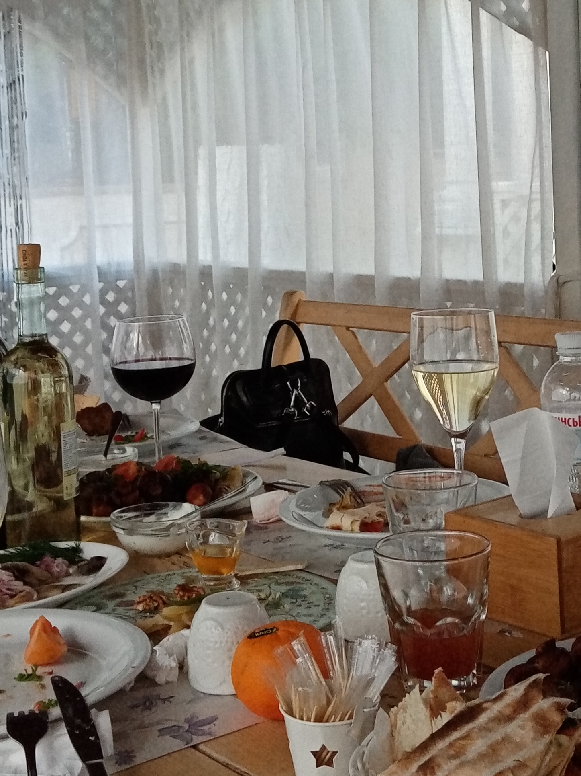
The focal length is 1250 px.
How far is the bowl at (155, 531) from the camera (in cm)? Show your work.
Endpoints: (109, 517), (200, 517)
Real size ~ 9.0 cm
Size in the image = 200 - 109 = 91 px
Distance from the camera = focal length * real size / size in the image = 1250 * 9.0 / 91 = 123.6 cm
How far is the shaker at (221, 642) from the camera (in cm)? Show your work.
Endpoints: (244, 590), (197, 689)
Real size ~ 8.5 cm
Size in the image = sqrt((244 - 197)**2 + (689 - 590)**2) = 110 px
Distance from the camera = focal length * real size / size in the image = 1250 * 8.5 / 110 = 96.6 cm
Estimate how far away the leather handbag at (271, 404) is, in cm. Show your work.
Endpoints: (201, 426), (340, 427)
Real size ~ 23.6 cm
Size in the image = sqrt((340 - 201)**2 + (427 - 426)**2) = 139 px
Distance from the camera = focal length * real size / size in the image = 1250 * 23.6 / 139 = 212.2 cm
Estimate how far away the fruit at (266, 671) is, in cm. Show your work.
Endpoints: (279, 621), (279, 720)
Real size ~ 7.1 cm
Size in the image = 720 - 621 = 99 px
Distance from the camera = focal length * real size / size in the image = 1250 * 7.1 / 99 = 89.6 cm
